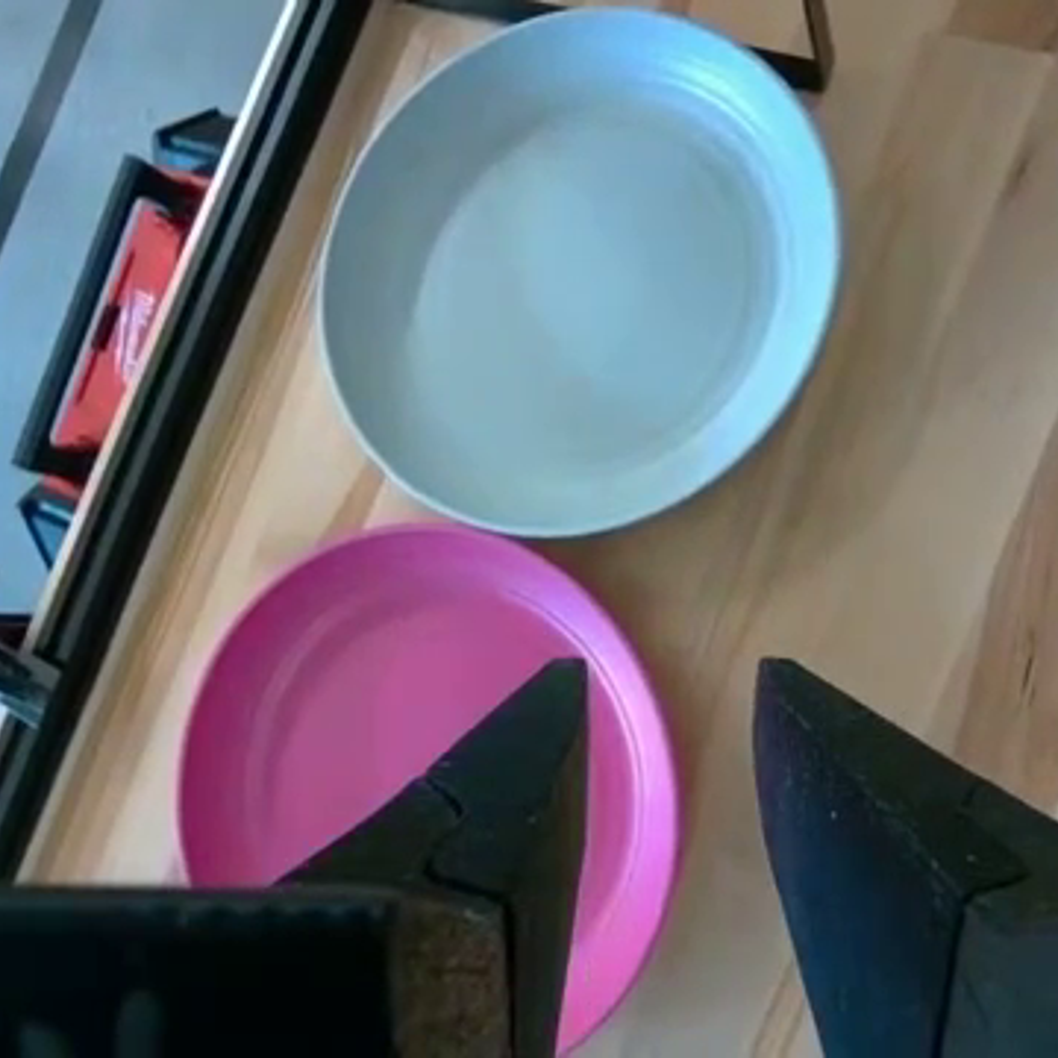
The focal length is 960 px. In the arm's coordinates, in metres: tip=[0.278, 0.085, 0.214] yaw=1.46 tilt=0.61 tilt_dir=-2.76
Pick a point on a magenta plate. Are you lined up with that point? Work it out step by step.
Magenta plate: pixel (409, 621)
Going straight down, the gripper lands at: (841, 706)
Offset right in the picture ≈ -0.158 m
Offset up in the picture ≈ 0.033 m
Picture right, in the arm's axes = (cos(yaw), sin(yaw)) = (cos(1.46), sin(1.46)) = (0.111, 0.994)
Picture up, in the arm's axes = (-sin(yaw), cos(yaw)) = (-0.994, 0.111)
Move = offset right × picture right + offset up × picture up = -0.158 × (0.111, 0.994) + 0.033 × (-0.994, 0.111) = (-0.050, -0.153) m
Goal = tip + move = (0.278, 0.085) + (-0.050, -0.153) = (0.228, -0.068) m
Length of the move = √((-0.050)² + (-0.153)²) = 0.161 m
Lined up (within 0.02 m)? 0.161 ≥ 0.02, so no
